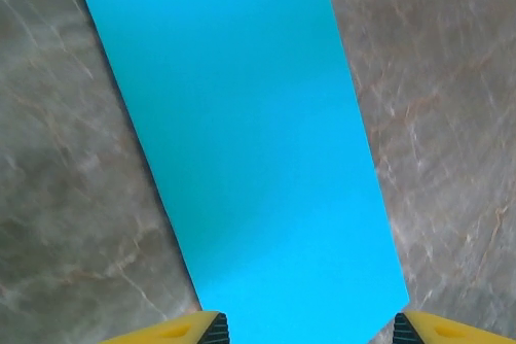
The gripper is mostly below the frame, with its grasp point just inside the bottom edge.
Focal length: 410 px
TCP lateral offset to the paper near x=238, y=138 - Left 2.6 cm
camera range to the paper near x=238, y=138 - 14.3 cm
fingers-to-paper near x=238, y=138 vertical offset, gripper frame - Up 2.3 cm
